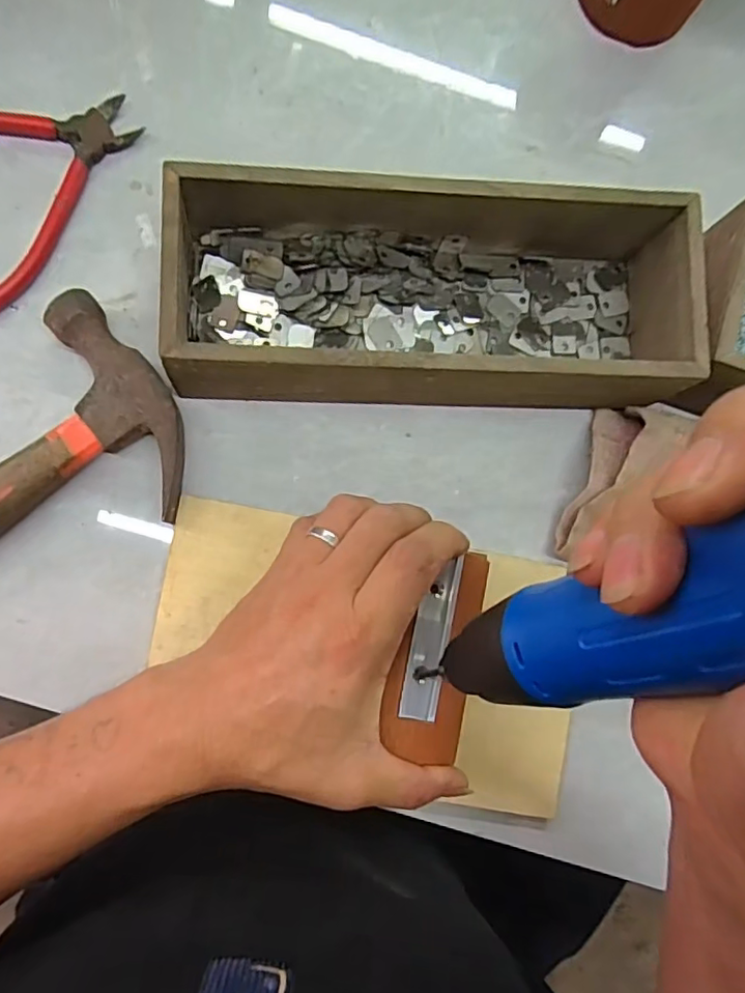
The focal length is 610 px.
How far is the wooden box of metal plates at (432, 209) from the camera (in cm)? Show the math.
Edge pixels: (160, 277), (707, 302)
True span ≈ 30.4 cm
Apparent span = sqrt((707 - 160)^2 + (302 - 277)^2) = 548 px
Depth = focal length * true span / apparent span = 610 * 30.4 / 548 = 33.8 cm
